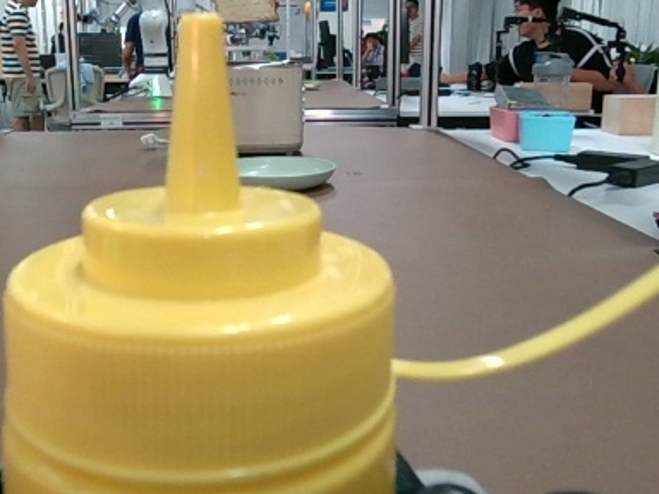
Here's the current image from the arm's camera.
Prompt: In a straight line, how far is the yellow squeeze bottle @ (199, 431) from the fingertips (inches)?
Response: approx. 3.6 inches

